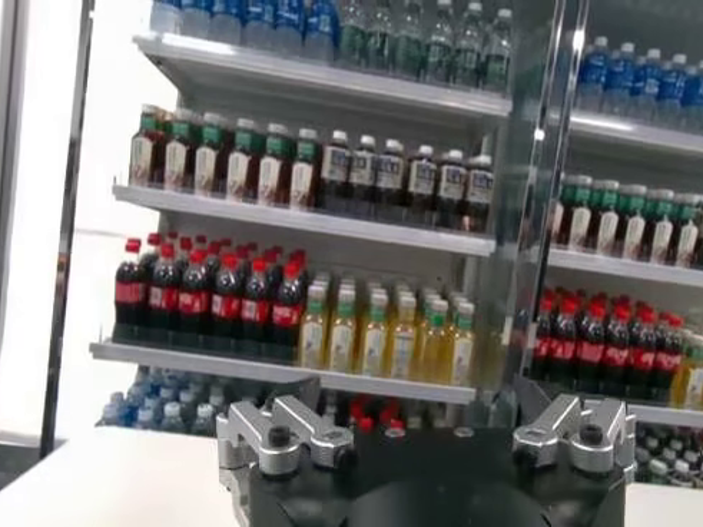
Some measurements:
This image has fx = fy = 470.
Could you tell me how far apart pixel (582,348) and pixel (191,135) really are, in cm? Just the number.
107.1
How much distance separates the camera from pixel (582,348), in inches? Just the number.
44.4
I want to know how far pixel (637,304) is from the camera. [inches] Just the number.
50.6
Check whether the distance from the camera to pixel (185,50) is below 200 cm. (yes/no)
yes
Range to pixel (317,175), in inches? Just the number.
44.9
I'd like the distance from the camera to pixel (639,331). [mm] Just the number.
1134
